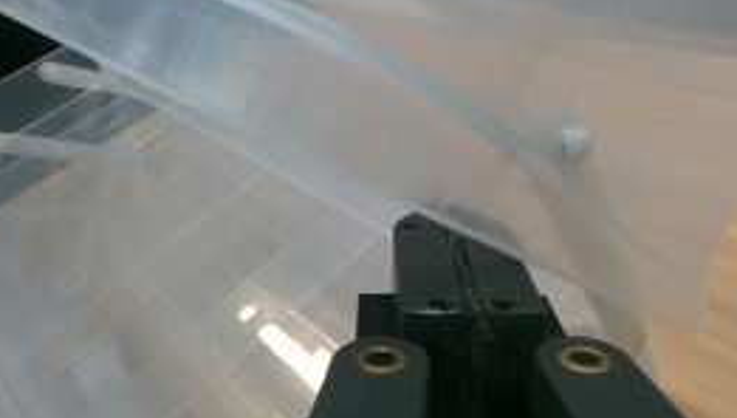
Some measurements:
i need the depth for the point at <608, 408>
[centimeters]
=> 6.1 cm
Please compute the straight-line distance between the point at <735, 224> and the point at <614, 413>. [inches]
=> 13.3 in
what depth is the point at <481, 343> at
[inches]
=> 3.1 in
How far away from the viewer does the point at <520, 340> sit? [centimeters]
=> 7.9 cm
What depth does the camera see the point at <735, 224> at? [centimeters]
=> 34.3 cm
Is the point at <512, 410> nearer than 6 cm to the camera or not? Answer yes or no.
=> No
